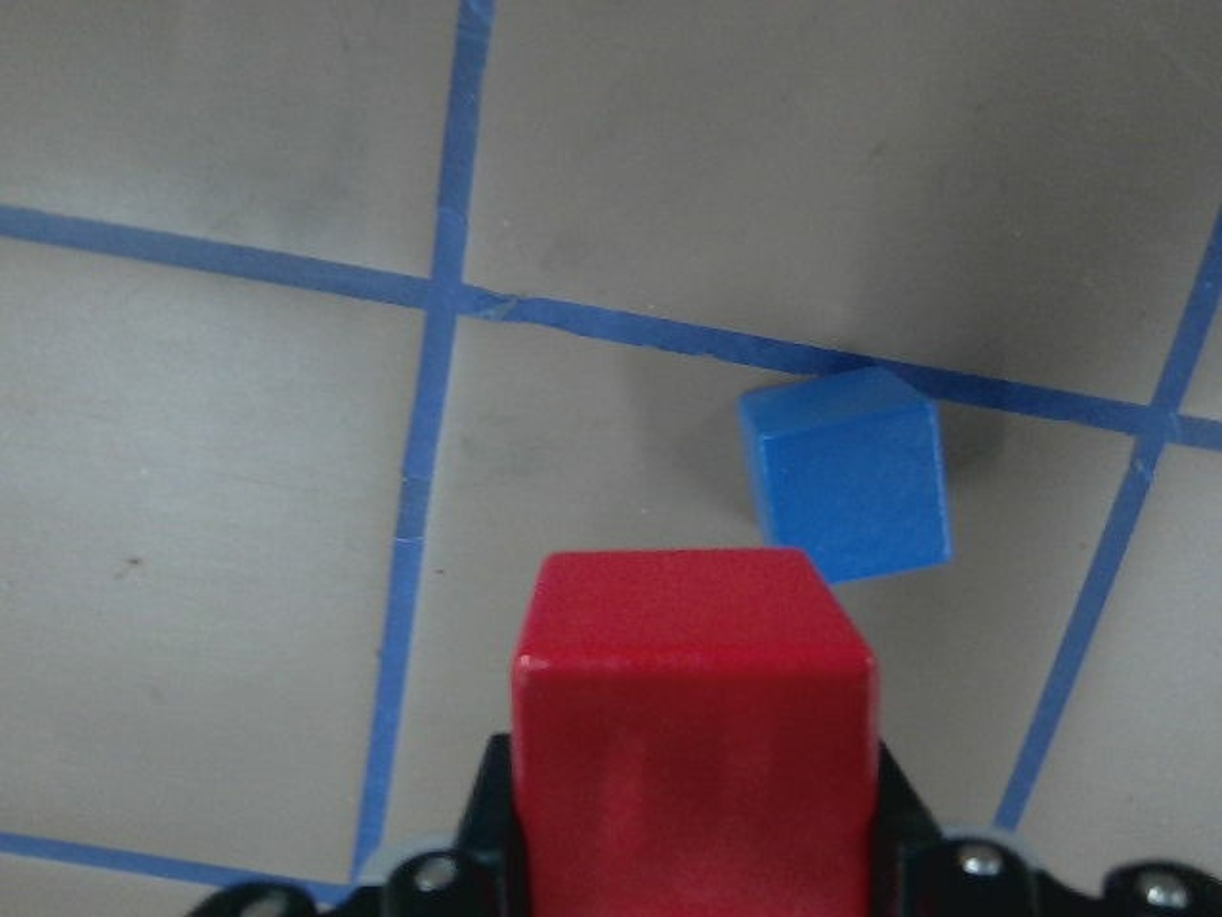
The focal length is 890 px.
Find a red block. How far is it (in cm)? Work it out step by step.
Location: (697, 686)
Opposite edges: (512, 732), (875, 732)
Span in the image = 875 - 512 = 363 px
Real span ≈ 4.9 cm
Distance = focal length * real span / span in the image = 890 * 4.9 / 363 = 12.0 cm
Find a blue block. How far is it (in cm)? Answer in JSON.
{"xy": [842, 447], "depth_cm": 22.6}
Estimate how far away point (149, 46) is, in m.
0.25
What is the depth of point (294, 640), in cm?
29.8
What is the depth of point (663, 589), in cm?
14.3
